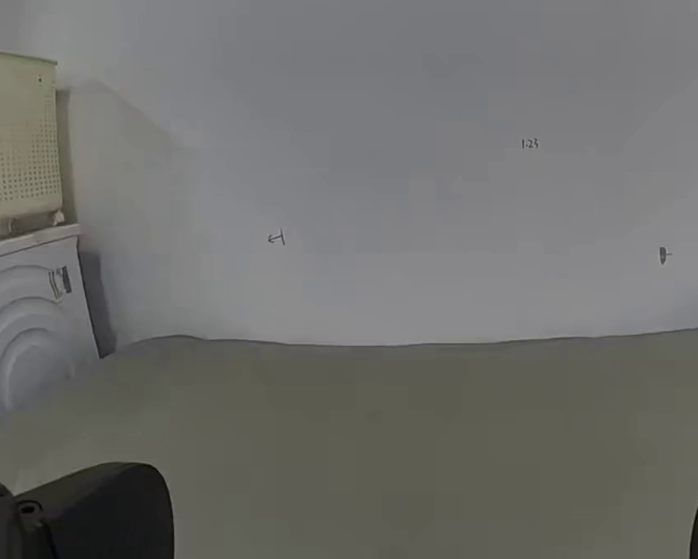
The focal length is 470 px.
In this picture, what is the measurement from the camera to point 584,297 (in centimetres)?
105.6

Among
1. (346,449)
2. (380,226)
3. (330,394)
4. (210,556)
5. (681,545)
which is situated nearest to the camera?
(681,545)

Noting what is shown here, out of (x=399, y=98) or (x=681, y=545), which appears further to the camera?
(x=399, y=98)

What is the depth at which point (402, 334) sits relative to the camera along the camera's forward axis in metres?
1.187

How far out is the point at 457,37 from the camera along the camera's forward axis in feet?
3.233

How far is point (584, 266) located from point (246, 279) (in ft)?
2.865

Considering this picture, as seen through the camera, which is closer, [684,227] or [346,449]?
[346,449]

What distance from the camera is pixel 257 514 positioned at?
1.841 feet

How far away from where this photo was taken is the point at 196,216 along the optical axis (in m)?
1.256

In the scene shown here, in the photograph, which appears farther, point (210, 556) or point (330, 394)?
point (330, 394)

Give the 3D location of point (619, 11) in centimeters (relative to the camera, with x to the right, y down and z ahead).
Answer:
(62.6, -65.0, 87.0)

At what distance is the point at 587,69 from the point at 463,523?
3.258 ft

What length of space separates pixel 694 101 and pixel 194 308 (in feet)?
4.762

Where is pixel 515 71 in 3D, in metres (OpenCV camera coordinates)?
(0.375, -0.487, 0.973)

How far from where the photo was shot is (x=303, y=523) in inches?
21.12

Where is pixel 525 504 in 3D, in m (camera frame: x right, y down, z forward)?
(0.206, 0.281, 0.507)

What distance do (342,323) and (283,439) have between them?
50.8 centimetres

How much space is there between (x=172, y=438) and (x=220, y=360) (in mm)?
378

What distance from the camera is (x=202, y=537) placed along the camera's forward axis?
0.518m

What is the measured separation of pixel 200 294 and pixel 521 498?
1.034 metres

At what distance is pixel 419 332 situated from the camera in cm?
117.5

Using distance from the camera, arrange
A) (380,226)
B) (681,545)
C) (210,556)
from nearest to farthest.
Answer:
(681,545)
(210,556)
(380,226)

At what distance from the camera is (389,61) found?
1037mm
